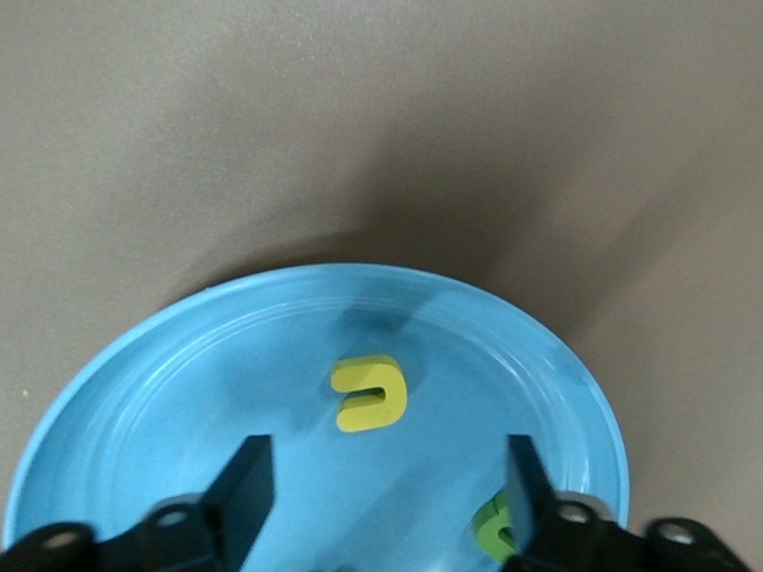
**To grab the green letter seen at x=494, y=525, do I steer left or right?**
right

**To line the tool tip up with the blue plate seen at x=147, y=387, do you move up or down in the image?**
up

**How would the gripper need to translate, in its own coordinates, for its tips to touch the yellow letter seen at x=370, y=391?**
left by 0.7 centimeters, then up by 1.6 centimeters, then forward by 1.3 centimeters

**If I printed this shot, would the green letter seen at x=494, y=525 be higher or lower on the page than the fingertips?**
lower

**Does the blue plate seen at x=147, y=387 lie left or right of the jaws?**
left

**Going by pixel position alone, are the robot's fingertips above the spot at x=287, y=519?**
yes

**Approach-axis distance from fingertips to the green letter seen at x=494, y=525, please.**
2.6 centimeters

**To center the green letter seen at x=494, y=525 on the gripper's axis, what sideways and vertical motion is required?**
right by 3.7 centimeters, then down by 3.9 centimeters

